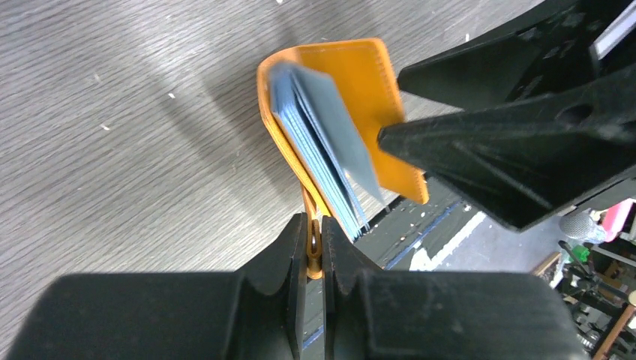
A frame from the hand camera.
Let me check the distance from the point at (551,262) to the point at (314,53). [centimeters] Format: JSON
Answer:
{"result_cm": 70.5}
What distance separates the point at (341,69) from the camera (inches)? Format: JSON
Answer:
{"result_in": 6.0}
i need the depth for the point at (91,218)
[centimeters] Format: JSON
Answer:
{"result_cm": 16.4}
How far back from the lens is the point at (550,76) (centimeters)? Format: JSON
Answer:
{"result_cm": 16.1}
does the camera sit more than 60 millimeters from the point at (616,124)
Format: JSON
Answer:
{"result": true}
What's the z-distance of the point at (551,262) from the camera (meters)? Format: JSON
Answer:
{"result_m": 0.637}
